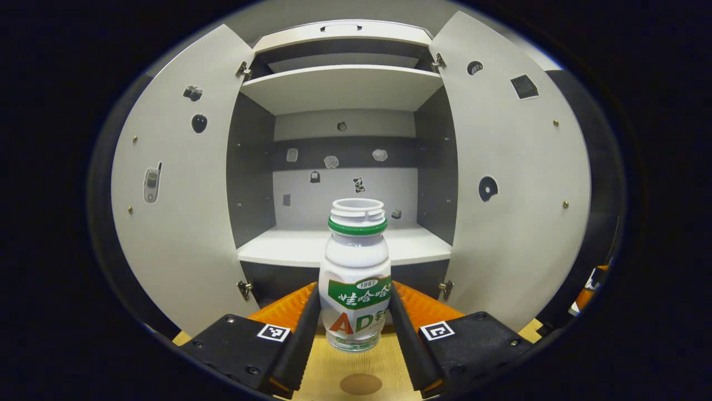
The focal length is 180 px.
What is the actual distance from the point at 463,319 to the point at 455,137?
1.220 feet

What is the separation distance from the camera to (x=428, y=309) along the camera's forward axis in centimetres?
8.9

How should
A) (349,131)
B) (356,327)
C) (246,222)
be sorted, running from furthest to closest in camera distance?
(349,131) > (246,222) > (356,327)

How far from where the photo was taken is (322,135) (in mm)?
554

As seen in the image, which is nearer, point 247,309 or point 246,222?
point 247,309

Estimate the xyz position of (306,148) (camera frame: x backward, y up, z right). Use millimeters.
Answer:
(-558, 207, -165)

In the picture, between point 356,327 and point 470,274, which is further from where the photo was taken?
point 470,274

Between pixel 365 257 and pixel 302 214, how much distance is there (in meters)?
0.515

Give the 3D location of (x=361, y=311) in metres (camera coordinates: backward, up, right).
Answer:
(-0.108, -0.090, 0.004)

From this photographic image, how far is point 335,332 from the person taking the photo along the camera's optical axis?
0.119 metres

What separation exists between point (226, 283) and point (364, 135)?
605 mm

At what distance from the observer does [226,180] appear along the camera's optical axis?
28.7cm

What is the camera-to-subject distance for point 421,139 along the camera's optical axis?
51.1 cm

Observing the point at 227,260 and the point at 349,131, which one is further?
the point at 349,131

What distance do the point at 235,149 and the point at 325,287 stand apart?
393mm

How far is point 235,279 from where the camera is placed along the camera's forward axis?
275 mm

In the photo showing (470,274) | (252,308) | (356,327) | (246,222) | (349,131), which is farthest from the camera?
(349,131)

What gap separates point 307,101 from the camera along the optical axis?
1.462ft

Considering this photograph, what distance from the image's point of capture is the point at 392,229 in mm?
537

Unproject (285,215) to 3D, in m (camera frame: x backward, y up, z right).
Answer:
(-0.588, -0.050, -0.244)

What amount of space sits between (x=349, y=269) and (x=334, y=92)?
501mm

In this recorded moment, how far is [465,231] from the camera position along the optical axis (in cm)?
28.7

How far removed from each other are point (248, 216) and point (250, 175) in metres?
0.125
